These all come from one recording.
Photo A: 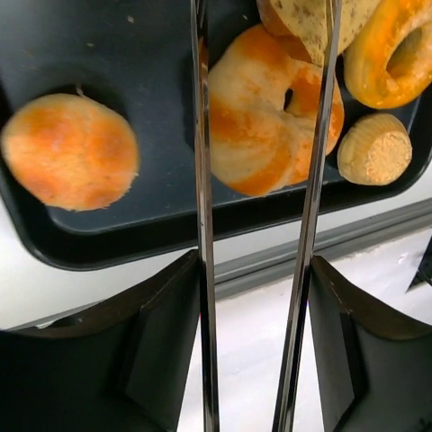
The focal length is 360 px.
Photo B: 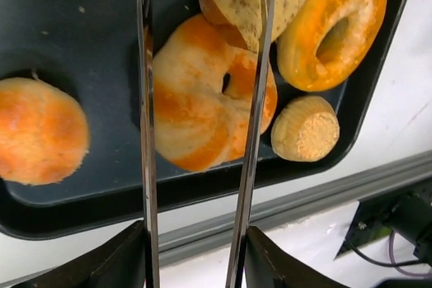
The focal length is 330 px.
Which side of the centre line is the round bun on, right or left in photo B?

left

